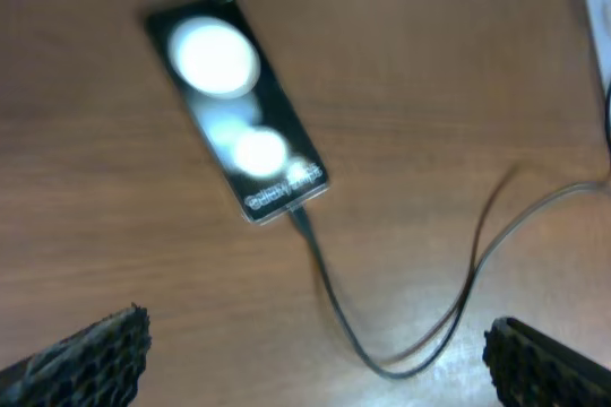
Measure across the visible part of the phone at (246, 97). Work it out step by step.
True size ≈ 6.9 cm
Edges: (196, 124), (278, 80)
Size in the image = sqrt((278 - 196)^2 + (124 - 80)^2) = 93 px
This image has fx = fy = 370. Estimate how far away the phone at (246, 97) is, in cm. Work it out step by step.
Distance = focal length * true size / size in the image = 370 * 6.9 / 93 = 27.5 cm
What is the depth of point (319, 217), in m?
0.281
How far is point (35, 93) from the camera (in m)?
0.224
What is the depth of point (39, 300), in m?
0.210
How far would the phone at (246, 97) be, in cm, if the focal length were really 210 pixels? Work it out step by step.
Distance = focal length * true size / size in the image = 210 * 6.9 / 93 = 15.6 cm
